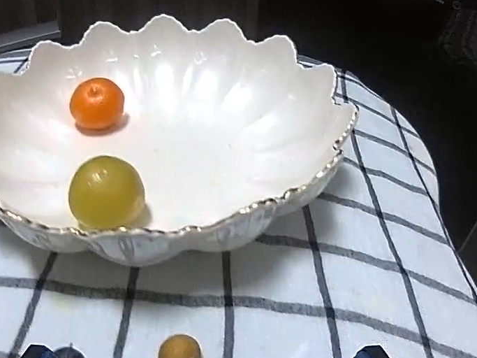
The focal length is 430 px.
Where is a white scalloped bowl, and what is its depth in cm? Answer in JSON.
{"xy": [231, 133], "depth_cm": 36.0}
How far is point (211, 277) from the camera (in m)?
0.265
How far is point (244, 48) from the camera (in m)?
0.372
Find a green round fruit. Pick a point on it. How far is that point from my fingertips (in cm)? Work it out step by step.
Where the fingertips would meet: at (208, 347), depth ~ 12.9 cm
Green round fruit: at (107, 190), depth ~ 25.1 cm
Forward = object depth - fingertip depth = 25.1 - 12.9 = 12.2 cm
Right of the fingertips ~ -5.9 cm
Down from the fingertips ~ -5.9 cm
Distance = sqrt(forward**2 + right**2 + down**2) = sqrt(12.2**2 + (-5.9)**2 + (-5.9)**2) = 14.8 cm
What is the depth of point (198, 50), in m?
0.386
